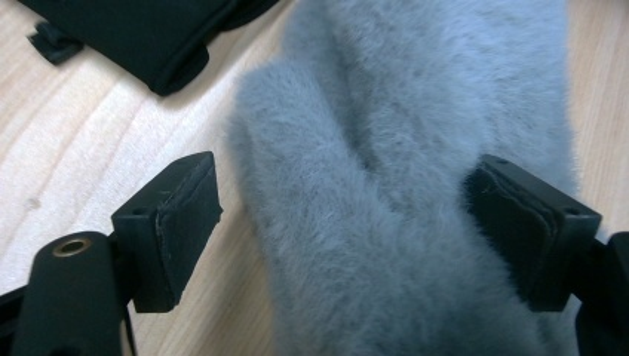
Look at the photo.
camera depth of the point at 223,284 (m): 0.110
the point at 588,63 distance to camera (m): 0.180
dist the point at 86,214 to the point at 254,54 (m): 0.090
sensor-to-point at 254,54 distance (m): 0.141
